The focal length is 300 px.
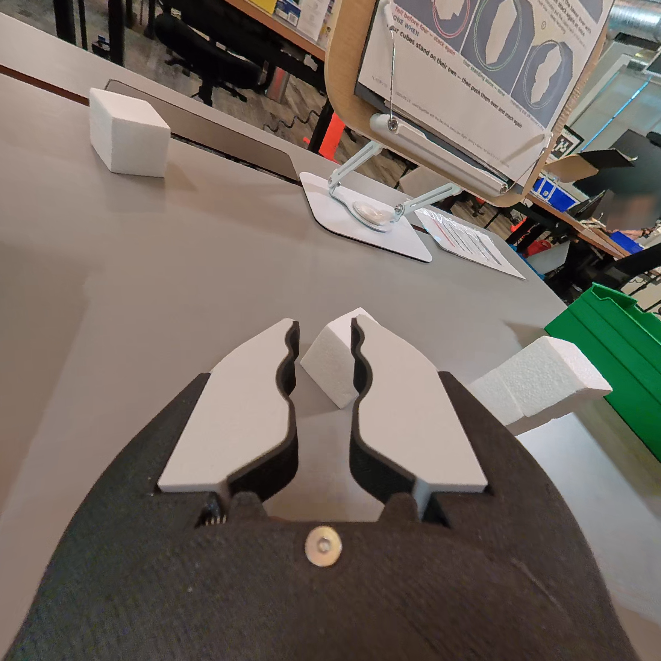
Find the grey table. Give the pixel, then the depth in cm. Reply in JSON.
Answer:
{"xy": [163, 272], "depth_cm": 23.8}

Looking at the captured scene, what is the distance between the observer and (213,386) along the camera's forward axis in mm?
87

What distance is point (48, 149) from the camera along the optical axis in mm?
268

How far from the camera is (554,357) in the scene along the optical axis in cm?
23.6

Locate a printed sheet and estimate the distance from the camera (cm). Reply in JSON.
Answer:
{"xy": [456, 76], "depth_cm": 33.2}

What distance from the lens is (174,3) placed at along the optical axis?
1274 mm

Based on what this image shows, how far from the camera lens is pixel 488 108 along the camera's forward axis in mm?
362

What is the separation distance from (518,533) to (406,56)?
39.6 centimetres

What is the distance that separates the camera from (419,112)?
33.2 cm

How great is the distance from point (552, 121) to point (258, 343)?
0.514 meters

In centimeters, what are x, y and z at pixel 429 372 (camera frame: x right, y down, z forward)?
(3.0, 1.3, 9.3)

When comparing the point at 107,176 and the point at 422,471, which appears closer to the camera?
the point at 422,471

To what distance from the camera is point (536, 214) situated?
8.522 ft

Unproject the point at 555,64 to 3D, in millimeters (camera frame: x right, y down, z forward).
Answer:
(266, -312, 373)

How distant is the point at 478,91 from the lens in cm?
34.8

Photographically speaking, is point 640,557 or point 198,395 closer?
point 198,395

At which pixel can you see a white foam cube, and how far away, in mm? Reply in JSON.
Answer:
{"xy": [329, 366], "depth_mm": 220}

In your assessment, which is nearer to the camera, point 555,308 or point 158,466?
point 158,466

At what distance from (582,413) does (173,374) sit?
505 millimetres

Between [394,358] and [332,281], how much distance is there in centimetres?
25.2
